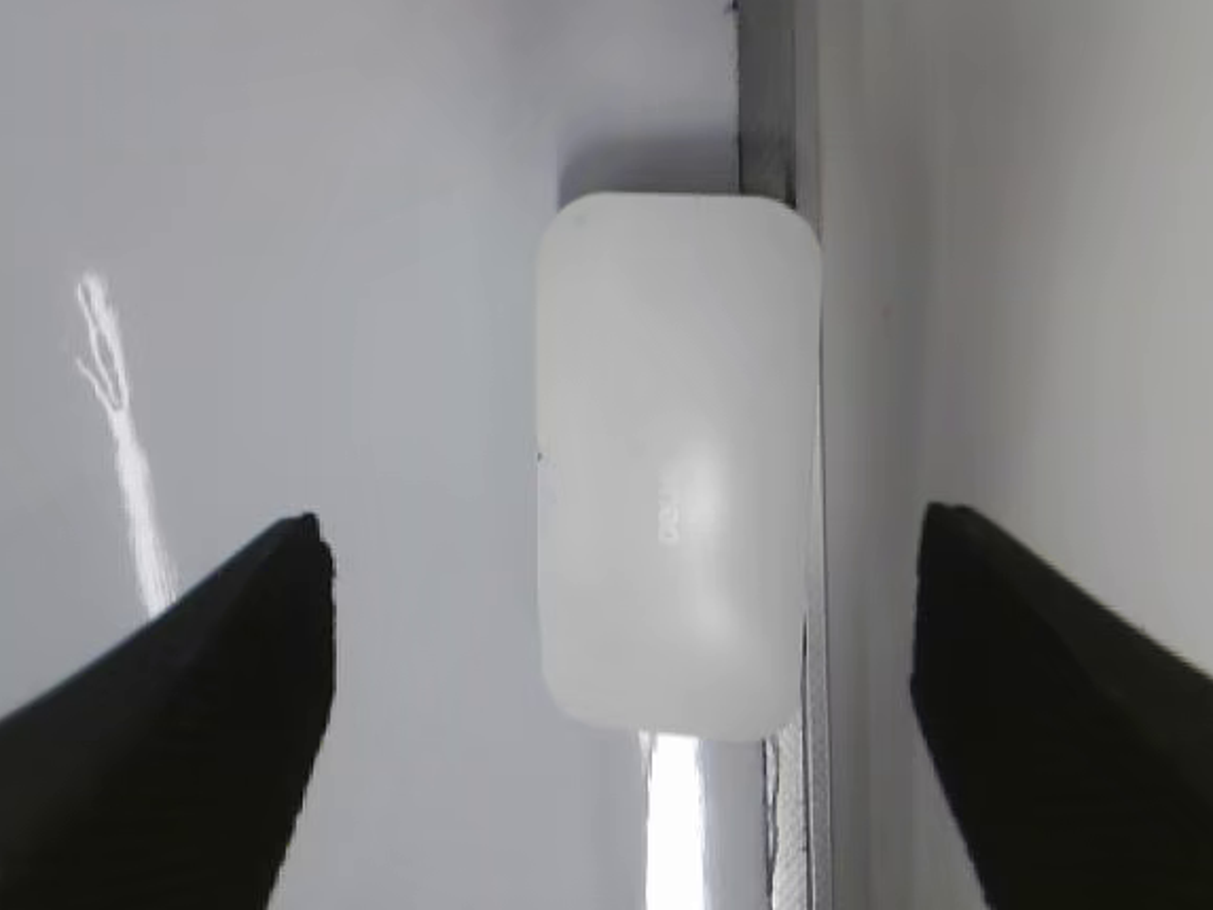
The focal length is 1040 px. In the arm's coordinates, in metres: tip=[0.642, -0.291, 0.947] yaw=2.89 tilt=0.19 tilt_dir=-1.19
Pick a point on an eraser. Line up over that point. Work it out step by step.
Eraser: pixel (678, 468)
Going straight down, the gripper lands at: (669, 334)
Error right in the picture ≈ 0.003 m
Error up in the picture ≈ -0.031 m
Picture right, in the arm's axes = (cos(yaw), sin(yaw)) = (cos(2.89), sin(2.89)) = (-0.969, 0.249)
Picture up, in the arm's axes = (-sin(yaw), cos(yaw)) = (-0.249, -0.969)
Move = error right * picture right + error up * picture up = 0.003 * (-0.969, 0.249) + (-0.031) * (-0.249, -0.969) = (0.005, 0.031) m
Target = tip + move = (0.642, -0.291) + (0.005, 0.031) = (0.647, -0.260) m
Distance to move = sqrt(0.005^2 + 0.031^2) = 0.031 m
Lined up to begin with (within 0.02 m)? 0.031 >= 0.02, so no
